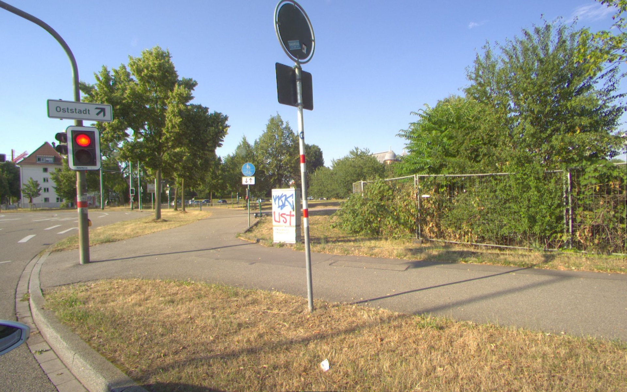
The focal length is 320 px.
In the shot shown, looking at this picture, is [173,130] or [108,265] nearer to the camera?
[108,265]

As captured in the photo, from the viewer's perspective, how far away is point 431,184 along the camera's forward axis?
31.5ft

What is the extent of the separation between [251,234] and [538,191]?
822cm

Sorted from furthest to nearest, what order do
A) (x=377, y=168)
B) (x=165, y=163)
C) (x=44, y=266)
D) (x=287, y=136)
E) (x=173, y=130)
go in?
(x=377, y=168), (x=287, y=136), (x=165, y=163), (x=173, y=130), (x=44, y=266)

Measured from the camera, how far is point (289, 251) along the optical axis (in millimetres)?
8137

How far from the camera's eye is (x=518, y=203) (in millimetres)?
7973

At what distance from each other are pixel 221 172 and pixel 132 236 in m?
38.5

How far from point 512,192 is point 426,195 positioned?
7.09 feet

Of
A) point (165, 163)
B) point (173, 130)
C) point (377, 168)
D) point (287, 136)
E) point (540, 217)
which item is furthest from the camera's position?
point (377, 168)

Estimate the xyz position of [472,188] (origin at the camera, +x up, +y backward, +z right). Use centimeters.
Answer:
(37, -933, 460)

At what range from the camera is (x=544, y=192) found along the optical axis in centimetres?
737

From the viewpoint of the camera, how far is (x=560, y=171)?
7.35 m

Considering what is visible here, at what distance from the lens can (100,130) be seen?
1654 centimetres

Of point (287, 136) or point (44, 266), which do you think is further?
point (287, 136)

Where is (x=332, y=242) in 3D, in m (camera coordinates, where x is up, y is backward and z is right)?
(-1.11, -9.04, 0.52)

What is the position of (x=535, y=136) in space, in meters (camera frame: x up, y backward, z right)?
(1.43, -7.30, 5.03)

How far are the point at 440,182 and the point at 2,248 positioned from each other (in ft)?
46.2

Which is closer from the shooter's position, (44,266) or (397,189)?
(44,266)

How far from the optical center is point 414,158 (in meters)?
10.3

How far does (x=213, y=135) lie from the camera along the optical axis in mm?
17867

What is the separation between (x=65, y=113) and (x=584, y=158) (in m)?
12.0

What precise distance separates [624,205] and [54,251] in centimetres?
1510

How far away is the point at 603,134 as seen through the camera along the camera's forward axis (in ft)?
21.4
